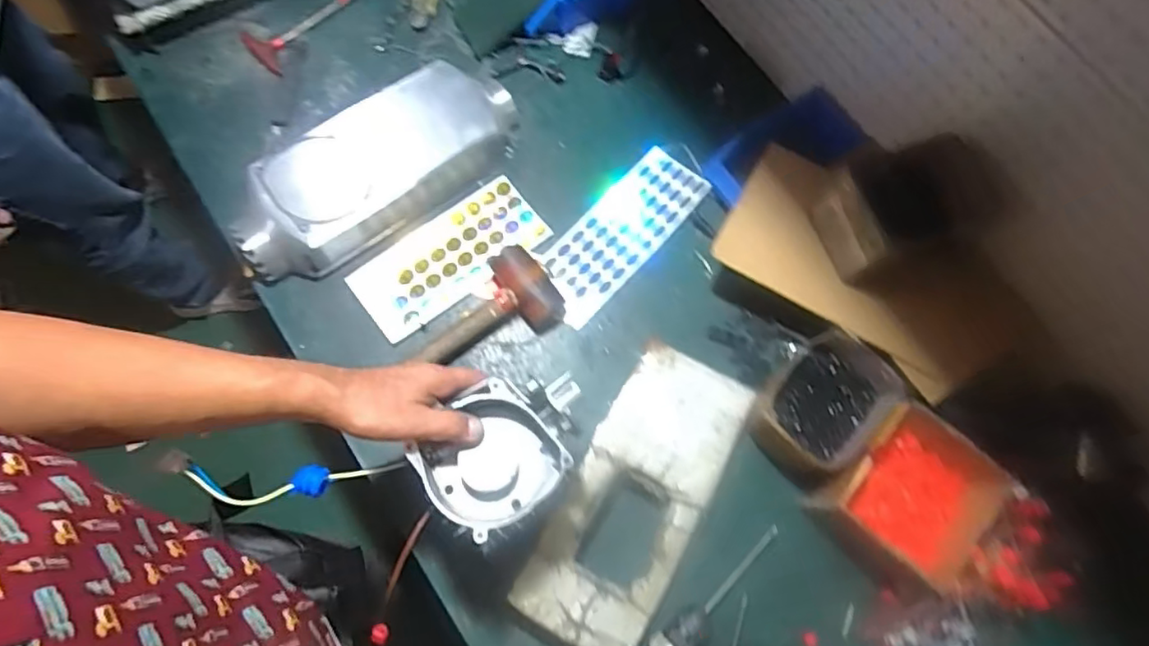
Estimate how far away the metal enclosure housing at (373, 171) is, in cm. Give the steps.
Endpoints: (237, 251), (509, 93)
Physical size: about 39.3 cm
Apparent size = sqrt((509 - 237)^2 + (251 - 93)^2) = 315 px
Focal length: about 610 px
Distance from the camera = focal length * physical size / apparent size = 610 * 39.3 / 315 = 76.1 cm
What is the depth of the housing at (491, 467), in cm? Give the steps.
Endpoints: (430, 503), (539, 412)
Physical size: about 12.6 cm
Apparent size = sqrt((539 - 430)^2 + (503 - 412)^2) = 142 px
Distance from the camera = focal length * physical size / apparent size = 610 * 12.6 / 142 = 54.1 cm
